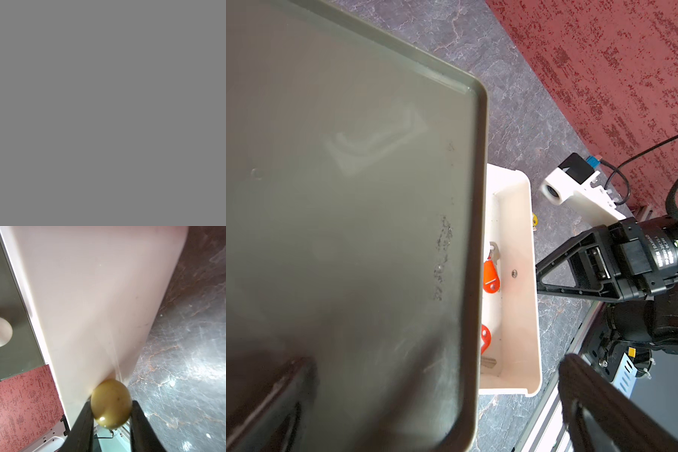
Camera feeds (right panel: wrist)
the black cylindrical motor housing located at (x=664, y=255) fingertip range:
0.252 m
